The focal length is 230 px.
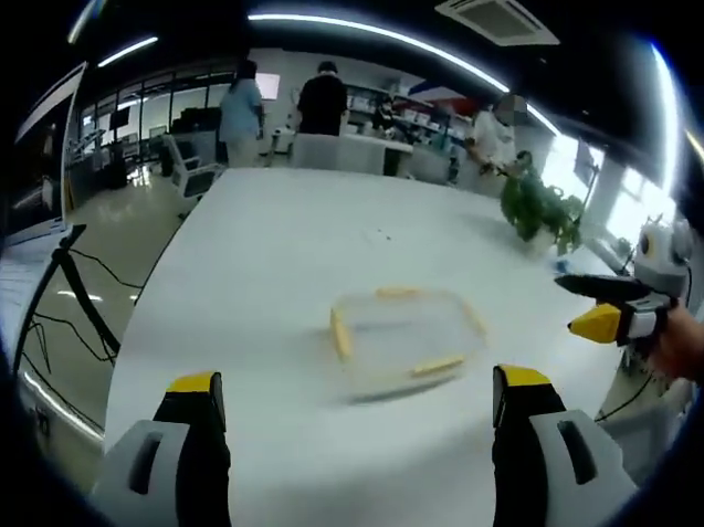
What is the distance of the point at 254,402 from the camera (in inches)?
8.16

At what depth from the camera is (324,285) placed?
38.3cm

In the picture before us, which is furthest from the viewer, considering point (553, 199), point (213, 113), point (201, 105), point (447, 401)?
point (201, 105)

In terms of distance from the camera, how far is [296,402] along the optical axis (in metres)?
0.219

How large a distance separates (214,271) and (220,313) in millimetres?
102

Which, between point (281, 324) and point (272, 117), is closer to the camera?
point (281, 324)

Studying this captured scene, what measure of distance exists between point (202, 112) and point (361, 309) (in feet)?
13.511

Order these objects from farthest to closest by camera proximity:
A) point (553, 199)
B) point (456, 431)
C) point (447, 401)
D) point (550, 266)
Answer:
point (550, 266) → point (553, 199) → point (447, 401) → point (456, 431)

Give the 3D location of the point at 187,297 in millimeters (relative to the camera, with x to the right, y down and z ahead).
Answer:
(-262, 54, 302)

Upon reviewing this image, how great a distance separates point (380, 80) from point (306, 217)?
4.643 m

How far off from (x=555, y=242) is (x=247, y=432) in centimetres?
97.3

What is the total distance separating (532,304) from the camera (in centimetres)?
42.8

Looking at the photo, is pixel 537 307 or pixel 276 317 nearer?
pixel 276 317

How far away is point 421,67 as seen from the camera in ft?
10.781

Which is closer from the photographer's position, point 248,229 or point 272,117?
point 248,229

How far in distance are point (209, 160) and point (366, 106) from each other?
9.986ft

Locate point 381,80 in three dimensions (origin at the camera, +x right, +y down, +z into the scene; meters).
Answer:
(0.561, -3.632, 3.555)

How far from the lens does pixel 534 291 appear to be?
477 mm

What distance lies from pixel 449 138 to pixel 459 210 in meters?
4.064

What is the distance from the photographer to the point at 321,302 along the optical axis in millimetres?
351

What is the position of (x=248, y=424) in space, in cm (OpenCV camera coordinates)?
(-11.0, 16.8, 18.4)

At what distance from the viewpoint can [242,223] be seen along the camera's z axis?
1.668 feet

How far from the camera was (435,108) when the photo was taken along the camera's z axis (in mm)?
3519
